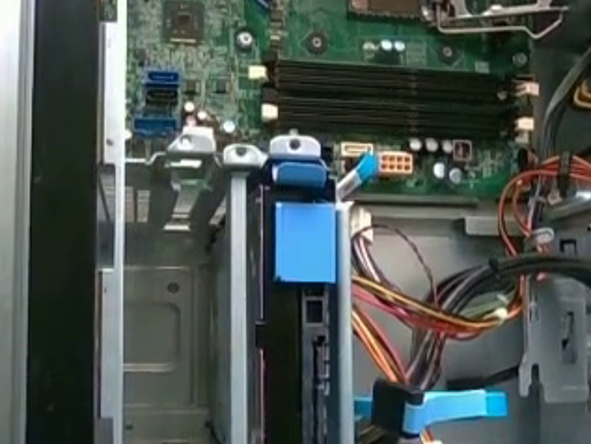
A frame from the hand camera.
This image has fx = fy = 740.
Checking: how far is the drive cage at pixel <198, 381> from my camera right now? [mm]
Close to 384 mm.

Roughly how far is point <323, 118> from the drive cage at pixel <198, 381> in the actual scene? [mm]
roughly 154 mm

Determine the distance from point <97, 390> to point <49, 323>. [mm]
I'd say 24 mm.

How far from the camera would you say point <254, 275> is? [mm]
I'd say 247 mm.

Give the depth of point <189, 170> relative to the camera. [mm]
260 mm, roughly.

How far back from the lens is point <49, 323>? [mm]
Close to 208 mm.

